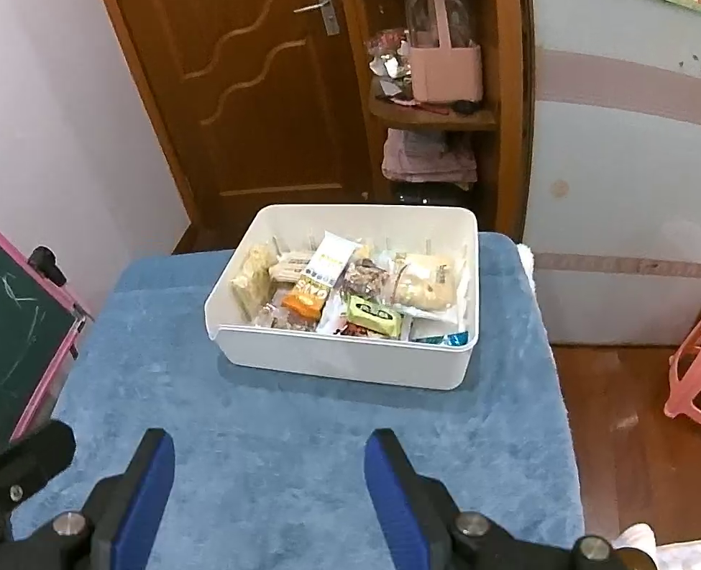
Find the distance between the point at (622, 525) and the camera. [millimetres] ~875 millimetres
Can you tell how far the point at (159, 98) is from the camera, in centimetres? ~153.2 centimetres
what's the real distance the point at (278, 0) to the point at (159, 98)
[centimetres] ~63.7 centimetres
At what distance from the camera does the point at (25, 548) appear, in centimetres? ~5.4 centimetres
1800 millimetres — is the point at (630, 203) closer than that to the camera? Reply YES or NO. YES
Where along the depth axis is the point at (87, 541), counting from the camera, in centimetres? ~6.2 centimetres
